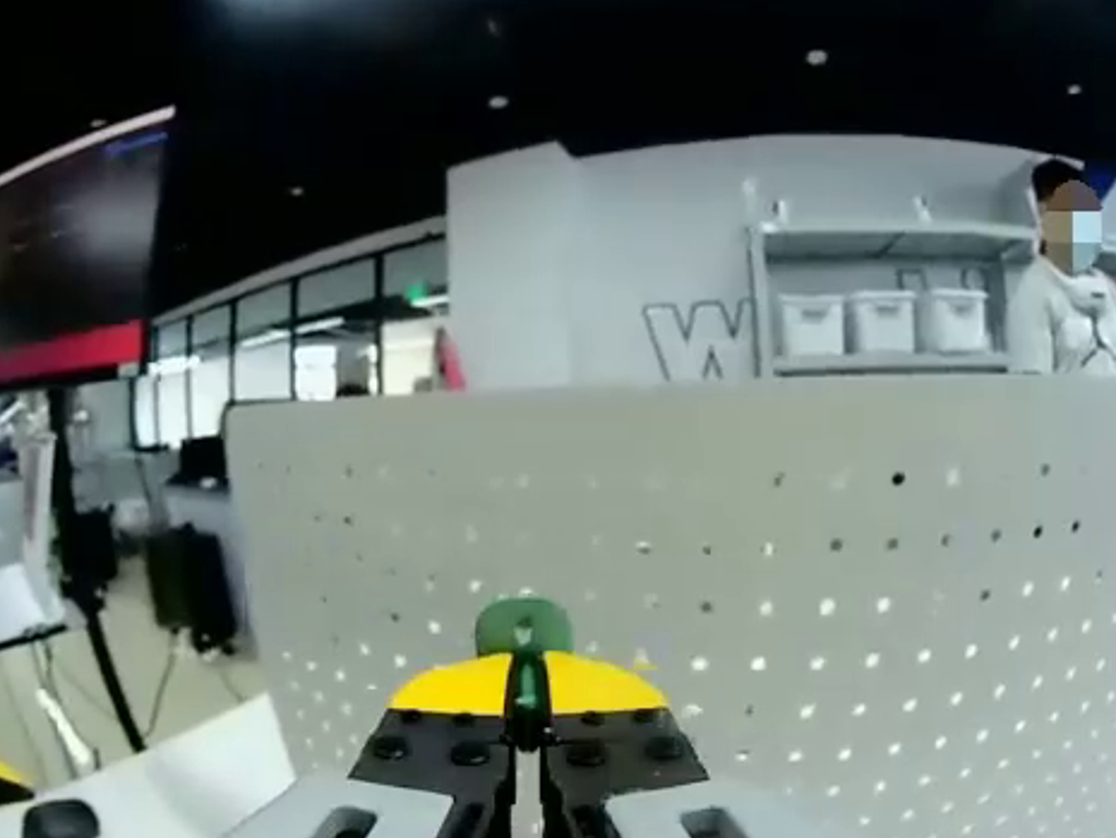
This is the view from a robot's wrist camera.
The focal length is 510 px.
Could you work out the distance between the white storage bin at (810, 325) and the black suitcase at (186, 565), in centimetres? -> 297.0 cm
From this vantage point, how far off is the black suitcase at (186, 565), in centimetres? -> 196.7 cm
